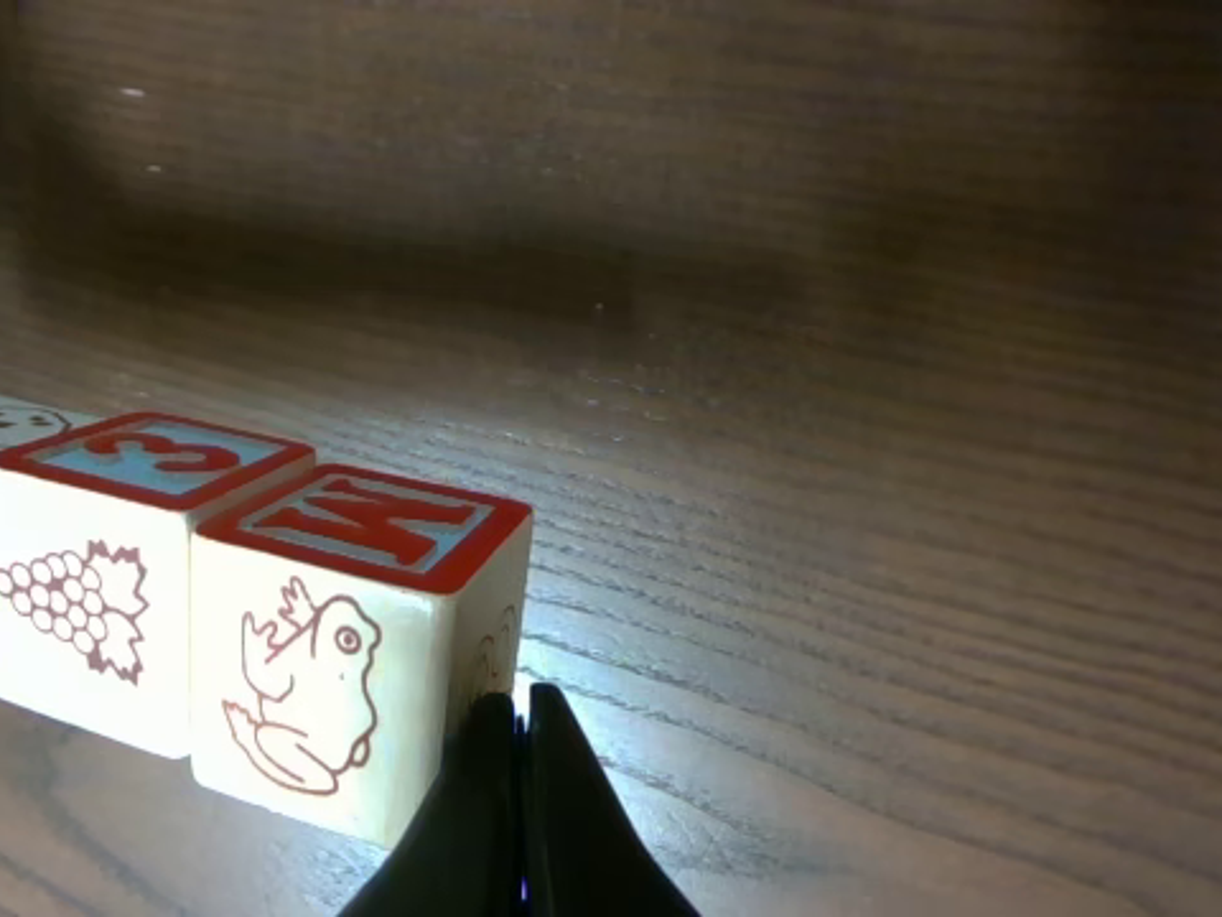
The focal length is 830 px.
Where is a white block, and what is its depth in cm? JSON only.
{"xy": [362, 571], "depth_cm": 8.0}
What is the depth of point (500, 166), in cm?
16.9
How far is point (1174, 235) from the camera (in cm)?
14.5
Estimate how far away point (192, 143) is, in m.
0.18
